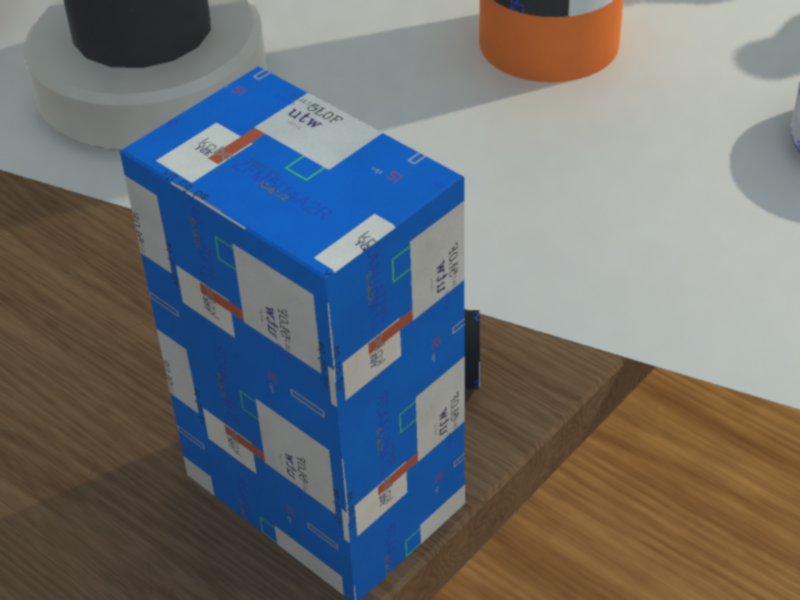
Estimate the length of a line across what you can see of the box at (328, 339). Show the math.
Actual size ≈ 18.8 cm
Opposite edges: (272, 74), (379, 581)
Size in the image = √((379 - 272)² + (581 - 74)²) = 518 px
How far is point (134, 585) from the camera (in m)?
0.539
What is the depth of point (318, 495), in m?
0.500
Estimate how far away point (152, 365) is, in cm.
62.0
